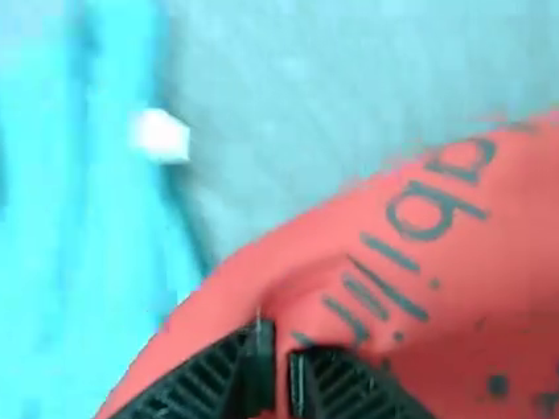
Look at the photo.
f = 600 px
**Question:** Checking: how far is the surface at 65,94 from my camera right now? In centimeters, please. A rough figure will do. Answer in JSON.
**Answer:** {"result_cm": 25}

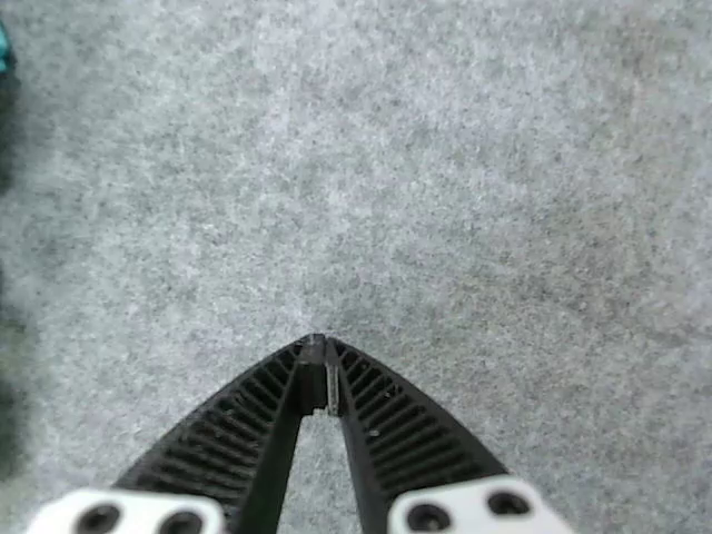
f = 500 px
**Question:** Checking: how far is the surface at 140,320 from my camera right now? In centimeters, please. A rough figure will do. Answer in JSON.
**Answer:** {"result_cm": 13}

